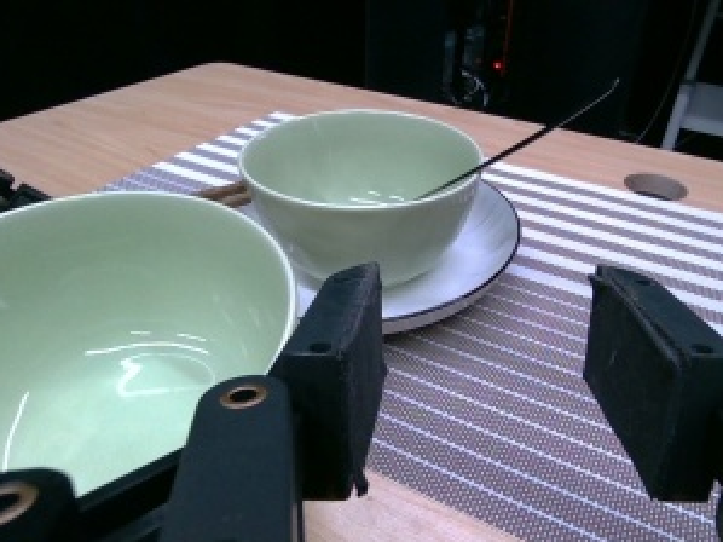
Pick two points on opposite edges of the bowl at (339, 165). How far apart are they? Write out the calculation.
Physical span: about 10.1 cm
Opposite edges: (248, 188), (470, 203)
Span in pixels = sqrt((470 - 248)^2 + (203 - 188)^2) = 223 px
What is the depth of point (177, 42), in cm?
123.9
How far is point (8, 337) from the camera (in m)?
0.172
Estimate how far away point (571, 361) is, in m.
0.257
